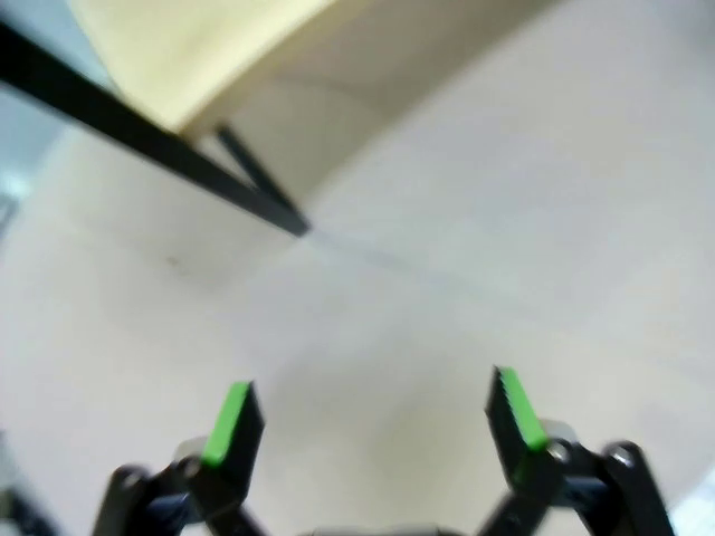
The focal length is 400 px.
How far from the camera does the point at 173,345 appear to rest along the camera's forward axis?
27.6cm

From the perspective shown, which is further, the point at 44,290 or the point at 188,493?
the point at 44,290

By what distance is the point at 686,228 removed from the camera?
249mm

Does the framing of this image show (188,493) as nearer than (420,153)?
Yes

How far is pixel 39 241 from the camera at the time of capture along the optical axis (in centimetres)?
28.9

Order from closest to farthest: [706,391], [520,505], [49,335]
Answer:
[520,505]
[706,391]
[49,335]

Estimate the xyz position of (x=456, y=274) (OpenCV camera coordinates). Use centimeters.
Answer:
(6.0, -0.8, 26.3)

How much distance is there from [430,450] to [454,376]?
55 mm

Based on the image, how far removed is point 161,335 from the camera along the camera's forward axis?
0.28 m

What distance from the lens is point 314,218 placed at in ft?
0.89

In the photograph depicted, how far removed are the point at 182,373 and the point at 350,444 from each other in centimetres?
13.4

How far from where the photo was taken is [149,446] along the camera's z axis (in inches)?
10.81

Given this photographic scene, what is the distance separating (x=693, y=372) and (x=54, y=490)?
593 mm

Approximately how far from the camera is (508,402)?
0.365ft

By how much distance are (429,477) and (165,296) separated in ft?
0.77

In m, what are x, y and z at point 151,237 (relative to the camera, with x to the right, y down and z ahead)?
(-0.165, -0.038, 0.280)

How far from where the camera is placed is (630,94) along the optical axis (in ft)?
0.83
